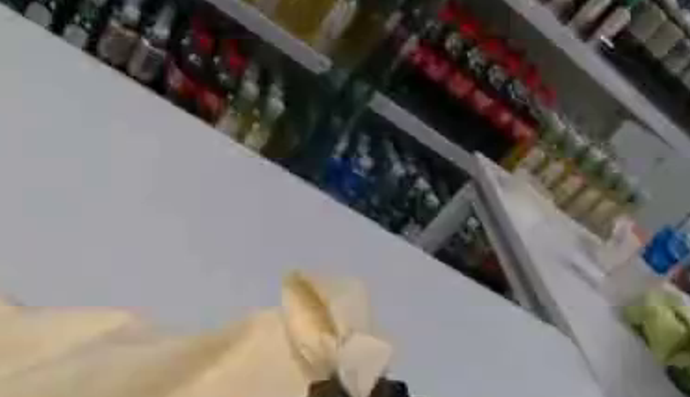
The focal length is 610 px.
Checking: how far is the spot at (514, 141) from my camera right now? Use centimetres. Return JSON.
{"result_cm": 157.4}
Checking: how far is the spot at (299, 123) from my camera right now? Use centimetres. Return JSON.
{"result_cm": 141.0}
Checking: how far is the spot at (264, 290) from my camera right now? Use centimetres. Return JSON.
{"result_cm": 45.7}
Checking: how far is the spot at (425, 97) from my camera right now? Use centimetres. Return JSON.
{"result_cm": 148.8}
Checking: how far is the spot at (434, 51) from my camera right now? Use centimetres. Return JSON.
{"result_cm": 141.5}
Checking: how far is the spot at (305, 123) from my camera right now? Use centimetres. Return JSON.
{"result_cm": 139.5}
